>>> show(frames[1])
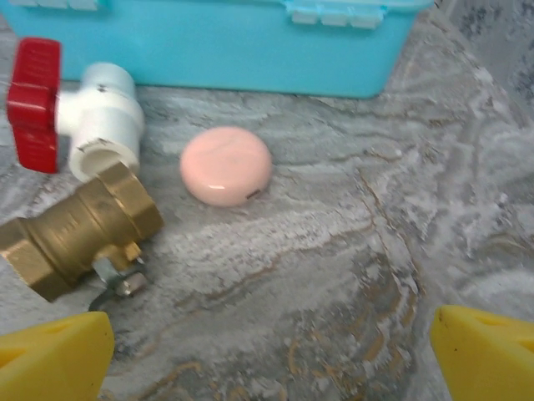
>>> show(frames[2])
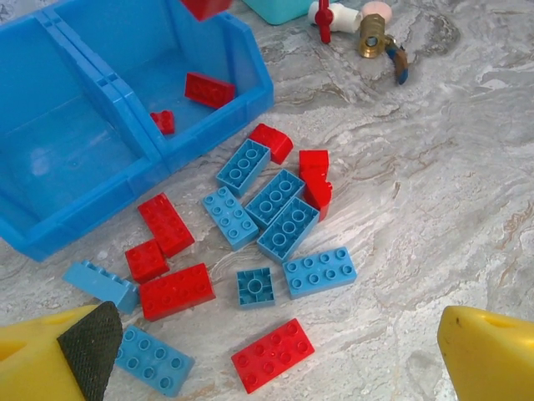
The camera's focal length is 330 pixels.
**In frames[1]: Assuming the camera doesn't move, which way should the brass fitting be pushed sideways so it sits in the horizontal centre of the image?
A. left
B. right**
B. right

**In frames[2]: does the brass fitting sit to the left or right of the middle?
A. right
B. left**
A. right

